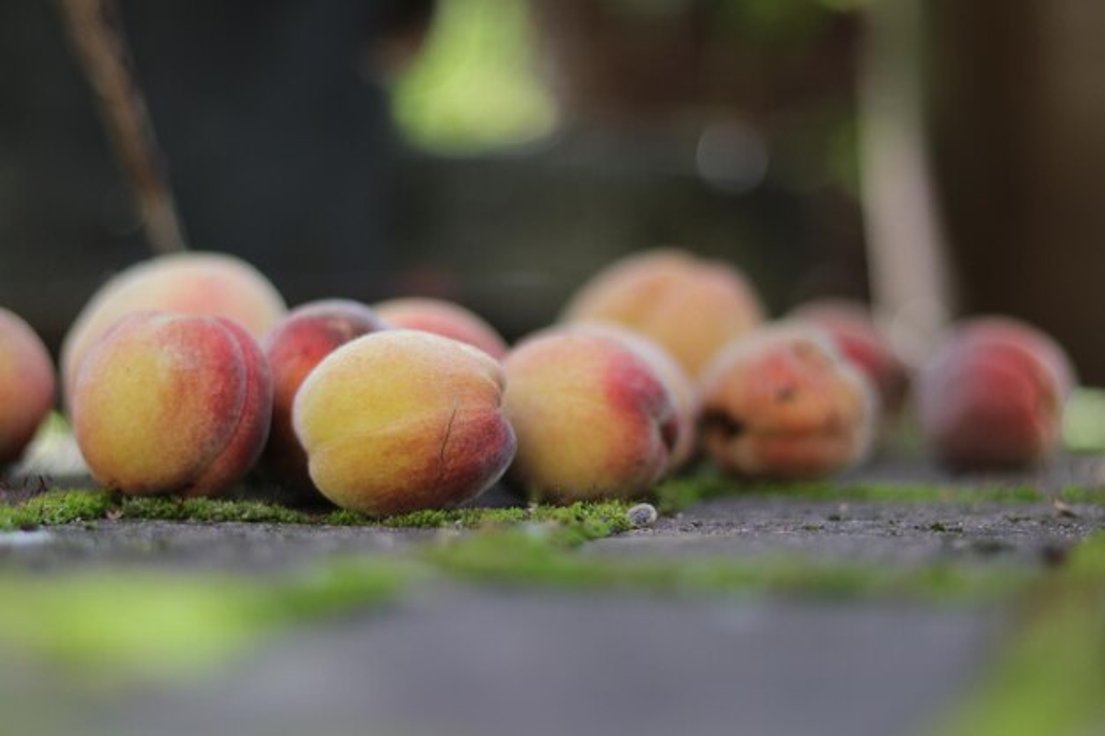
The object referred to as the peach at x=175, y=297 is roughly 6.3 cm long.
